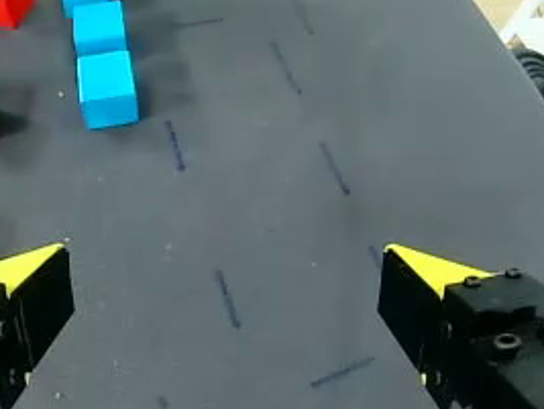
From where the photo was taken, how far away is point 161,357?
19.4cm

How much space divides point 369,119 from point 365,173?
0.039 meters

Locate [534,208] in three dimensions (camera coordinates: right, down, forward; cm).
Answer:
(18.5, 1.3, 26.6)

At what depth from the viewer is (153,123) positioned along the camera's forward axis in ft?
0.774

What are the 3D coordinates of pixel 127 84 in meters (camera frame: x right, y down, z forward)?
(-0.075, -0.061, 0.208)

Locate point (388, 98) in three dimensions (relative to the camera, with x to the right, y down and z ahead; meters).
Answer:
(0.078, -0.068, 0.275)

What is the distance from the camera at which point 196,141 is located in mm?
237

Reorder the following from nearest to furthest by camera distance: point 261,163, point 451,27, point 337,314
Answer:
point 337,314, point 261,163, point 451,27

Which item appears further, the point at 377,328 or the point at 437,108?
the point at 437,108

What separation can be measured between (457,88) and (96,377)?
0.295 m

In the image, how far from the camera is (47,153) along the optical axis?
0.216m

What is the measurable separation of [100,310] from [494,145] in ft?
0.884

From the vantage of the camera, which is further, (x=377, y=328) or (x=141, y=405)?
(x=377, y=328)

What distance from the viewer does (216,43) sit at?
0.869 ft

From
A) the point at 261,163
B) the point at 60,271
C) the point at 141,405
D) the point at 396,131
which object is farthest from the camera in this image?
the point at 396,131

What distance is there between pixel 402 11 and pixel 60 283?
318mm

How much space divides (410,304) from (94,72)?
191 mm

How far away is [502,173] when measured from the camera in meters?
0.270

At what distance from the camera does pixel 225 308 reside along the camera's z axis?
209 mm

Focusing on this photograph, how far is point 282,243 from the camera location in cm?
22.6

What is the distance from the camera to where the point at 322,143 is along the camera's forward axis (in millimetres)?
253

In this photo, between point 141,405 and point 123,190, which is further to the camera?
point 123,190

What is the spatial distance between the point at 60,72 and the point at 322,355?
0.222m
